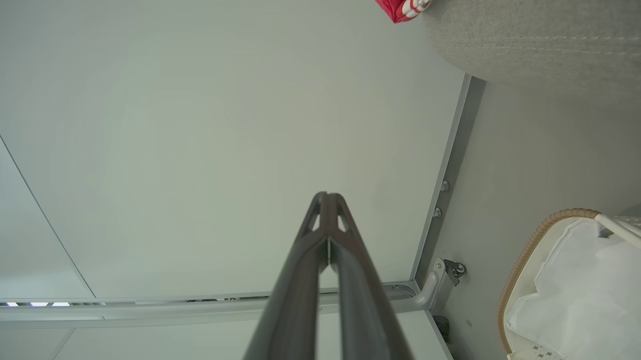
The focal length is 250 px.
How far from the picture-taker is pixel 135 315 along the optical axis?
0.78 m

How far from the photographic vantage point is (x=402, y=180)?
0.74m

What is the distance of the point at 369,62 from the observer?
58.0cm

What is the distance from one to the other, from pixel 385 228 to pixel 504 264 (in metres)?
0.33

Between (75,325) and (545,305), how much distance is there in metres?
1.23

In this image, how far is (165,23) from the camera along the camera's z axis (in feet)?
1.64

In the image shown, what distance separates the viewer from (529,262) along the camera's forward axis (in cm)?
37.4

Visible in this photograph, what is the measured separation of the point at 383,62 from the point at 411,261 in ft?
2.26

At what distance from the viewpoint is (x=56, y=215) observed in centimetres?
66.2

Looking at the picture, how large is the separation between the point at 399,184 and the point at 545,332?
1.474ft

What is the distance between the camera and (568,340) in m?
0.37

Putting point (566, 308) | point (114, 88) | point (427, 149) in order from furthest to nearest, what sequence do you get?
point (427, 149) → point (114, 88) → point (566, 308)

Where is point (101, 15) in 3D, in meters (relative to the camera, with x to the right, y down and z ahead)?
(-0.447, -0.340, 0.475)

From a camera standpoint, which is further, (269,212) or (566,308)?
(269,212)

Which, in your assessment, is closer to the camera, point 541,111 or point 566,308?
point 566,308

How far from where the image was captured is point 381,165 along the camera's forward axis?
2.323 ft

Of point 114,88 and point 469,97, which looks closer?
point 114,88

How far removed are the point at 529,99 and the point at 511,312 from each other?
0.43 meters

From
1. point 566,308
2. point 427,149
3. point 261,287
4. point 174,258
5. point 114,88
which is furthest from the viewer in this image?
point 261,287

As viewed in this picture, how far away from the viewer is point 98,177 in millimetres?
627

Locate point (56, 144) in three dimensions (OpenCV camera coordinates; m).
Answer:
(-0.647, -0.090, 0.575)

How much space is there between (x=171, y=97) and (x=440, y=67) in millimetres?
649

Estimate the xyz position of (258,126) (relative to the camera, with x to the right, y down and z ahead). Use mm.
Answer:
(-156, -136, 626)
